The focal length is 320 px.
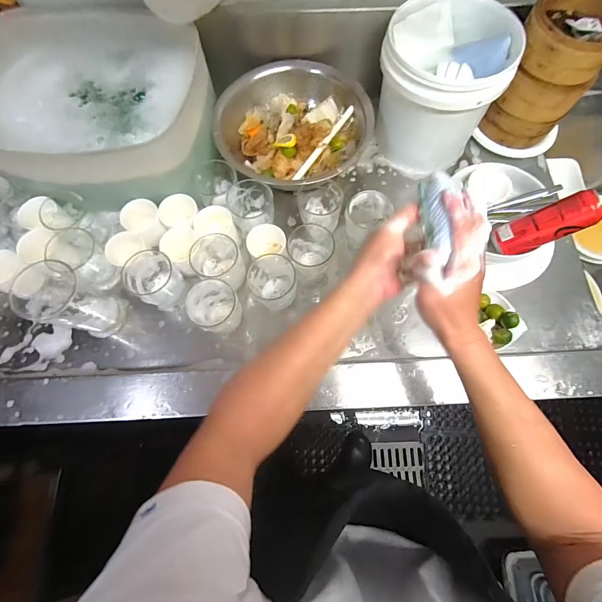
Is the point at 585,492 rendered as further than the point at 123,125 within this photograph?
No

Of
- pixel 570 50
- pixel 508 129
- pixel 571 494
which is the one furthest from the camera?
pixel 508 129

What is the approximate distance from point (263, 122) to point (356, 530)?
2.320ft

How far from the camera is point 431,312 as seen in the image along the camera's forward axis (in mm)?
336

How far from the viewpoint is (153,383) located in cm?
54.1

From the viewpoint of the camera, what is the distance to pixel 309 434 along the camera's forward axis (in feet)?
4.168

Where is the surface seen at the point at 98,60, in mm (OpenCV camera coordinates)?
(-370, -442, 616)

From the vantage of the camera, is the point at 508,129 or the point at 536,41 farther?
the point at 508,129

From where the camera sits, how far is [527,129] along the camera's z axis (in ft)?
1.929

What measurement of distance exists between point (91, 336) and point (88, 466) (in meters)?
0.617

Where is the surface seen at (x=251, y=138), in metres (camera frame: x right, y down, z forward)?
(-0.097, -0.326, 0.656)

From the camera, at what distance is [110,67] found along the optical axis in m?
0.626

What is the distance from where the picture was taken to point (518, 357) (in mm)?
520

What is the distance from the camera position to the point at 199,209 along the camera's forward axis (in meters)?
0.587

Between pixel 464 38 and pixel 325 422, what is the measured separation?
120.9cm

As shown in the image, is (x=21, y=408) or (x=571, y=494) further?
(x=21, y=408)

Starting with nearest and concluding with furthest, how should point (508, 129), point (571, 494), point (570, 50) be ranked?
point (571, 494)
point (570, 50)
point (508, 129)

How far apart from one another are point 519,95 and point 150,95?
0.647 meters

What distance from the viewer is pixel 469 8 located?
1.744ft

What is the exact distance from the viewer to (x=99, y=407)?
53.0 cm

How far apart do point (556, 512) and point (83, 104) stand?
0.883 metres

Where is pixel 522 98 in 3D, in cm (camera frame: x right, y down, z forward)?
(38.9, -35.5, 54.8)

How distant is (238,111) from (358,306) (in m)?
0.501
